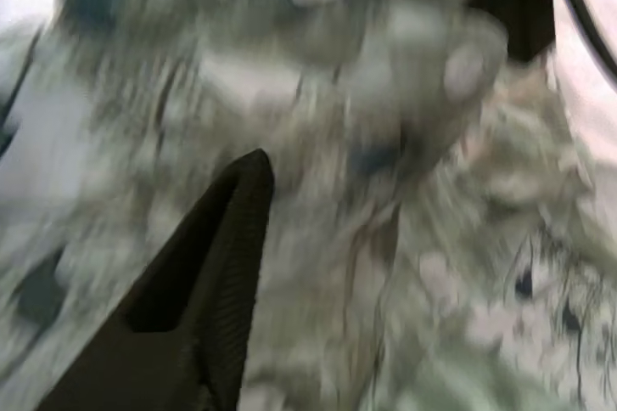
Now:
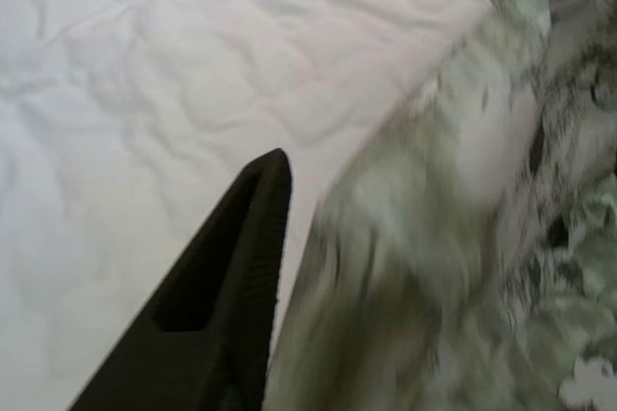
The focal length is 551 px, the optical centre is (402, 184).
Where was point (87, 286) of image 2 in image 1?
out of view
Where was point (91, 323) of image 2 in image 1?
out of view
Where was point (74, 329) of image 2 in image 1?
out of view
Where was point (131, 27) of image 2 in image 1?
out of view
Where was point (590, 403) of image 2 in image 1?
out of view
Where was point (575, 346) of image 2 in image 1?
out of view
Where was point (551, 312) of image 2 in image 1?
out of view
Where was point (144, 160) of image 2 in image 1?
out of view
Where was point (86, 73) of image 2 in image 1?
out of view
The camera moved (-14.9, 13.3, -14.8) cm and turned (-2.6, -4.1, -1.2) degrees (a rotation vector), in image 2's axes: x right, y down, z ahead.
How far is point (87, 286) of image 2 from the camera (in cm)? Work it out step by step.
Same point in image 1: out of view, so can't triangulate
Depth: about 46.8 cm
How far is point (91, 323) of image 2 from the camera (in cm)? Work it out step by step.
Same point in image 1: out of view, so can't triangulate
Depth: about 45.4 cm
